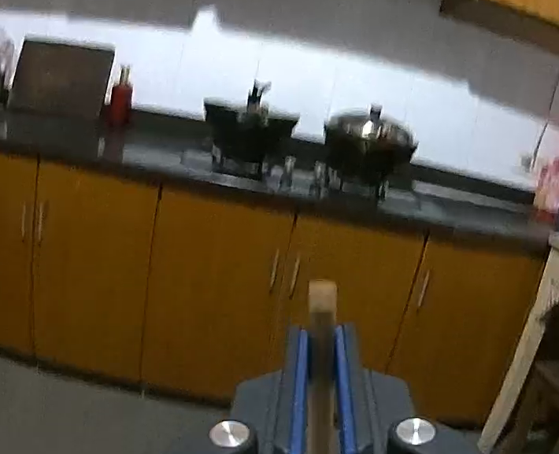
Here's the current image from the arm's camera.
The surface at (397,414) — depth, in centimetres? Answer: 9 centimetres.
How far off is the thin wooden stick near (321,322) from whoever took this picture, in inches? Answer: 5 inches.
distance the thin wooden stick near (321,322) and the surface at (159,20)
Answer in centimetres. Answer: 182 centimetres.
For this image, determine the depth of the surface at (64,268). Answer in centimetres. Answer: 133 centimetres.
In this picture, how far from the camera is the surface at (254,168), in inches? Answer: 56 inches.
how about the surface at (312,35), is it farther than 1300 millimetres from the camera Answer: Yes.
